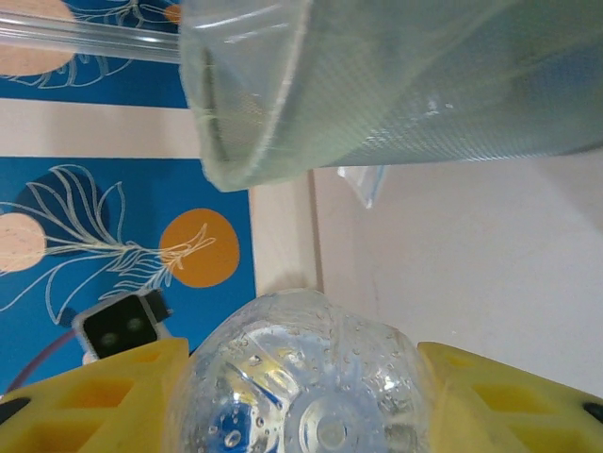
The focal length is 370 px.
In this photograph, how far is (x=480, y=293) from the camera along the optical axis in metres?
0.40

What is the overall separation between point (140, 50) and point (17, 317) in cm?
54.9

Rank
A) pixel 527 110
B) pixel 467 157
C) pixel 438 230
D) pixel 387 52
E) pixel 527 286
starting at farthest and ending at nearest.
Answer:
pixel 438 230, pixel 527 286, pixel 467 157, pixel 527 110, pixel 387 52

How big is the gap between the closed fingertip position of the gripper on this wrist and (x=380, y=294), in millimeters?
506

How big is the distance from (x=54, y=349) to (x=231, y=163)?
0.62m

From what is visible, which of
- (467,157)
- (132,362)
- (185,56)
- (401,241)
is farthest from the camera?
(401,241)

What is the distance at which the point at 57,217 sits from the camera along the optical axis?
0.67 m

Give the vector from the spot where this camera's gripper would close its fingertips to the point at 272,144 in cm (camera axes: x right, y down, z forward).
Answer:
(-1.2, -6.6, 5.1)

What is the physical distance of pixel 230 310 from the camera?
0.77m

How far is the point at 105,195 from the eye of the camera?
705 mm

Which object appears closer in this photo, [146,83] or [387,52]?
[387,52]

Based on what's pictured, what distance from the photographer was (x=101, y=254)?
692 millimetres

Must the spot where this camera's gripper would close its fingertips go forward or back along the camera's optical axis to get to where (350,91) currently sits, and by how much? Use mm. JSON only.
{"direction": "forward", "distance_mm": 37}

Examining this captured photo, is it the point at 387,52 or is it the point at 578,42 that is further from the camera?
the point at 578,42

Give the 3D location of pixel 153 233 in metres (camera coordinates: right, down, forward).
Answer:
(-0.289, 0.014, 0.728)

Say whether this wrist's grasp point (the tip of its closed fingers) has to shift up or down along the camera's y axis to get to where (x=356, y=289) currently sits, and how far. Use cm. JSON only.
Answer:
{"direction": "down", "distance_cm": 7.5}

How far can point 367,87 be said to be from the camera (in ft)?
0.44

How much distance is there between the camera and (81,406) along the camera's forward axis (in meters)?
0.07

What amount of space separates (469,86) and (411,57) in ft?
0.14

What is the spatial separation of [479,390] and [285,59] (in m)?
0.10

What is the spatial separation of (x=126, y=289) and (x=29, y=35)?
0.49 metres

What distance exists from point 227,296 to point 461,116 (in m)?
0.66

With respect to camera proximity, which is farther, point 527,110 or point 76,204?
point 76,204

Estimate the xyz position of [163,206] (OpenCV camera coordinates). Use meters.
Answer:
(-0.273, -0.041, 0.741)

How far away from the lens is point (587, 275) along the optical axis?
0.972ft

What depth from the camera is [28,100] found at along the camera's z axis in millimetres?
673

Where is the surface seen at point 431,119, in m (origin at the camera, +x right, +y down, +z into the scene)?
(0.061, -0.049, 0.170)
